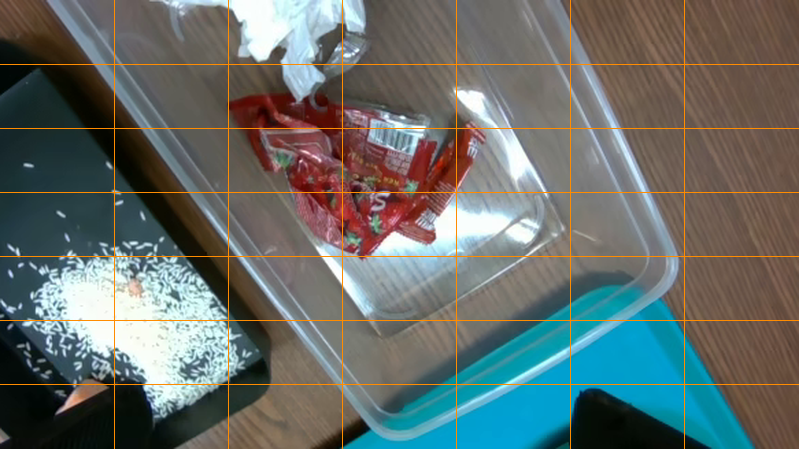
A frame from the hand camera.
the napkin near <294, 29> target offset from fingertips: left by 3.5 centimetres, up by 7.3 centimetres, forward by 19.1 centimetres
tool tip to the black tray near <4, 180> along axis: 21.9 centimetres
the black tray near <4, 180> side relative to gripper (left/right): left
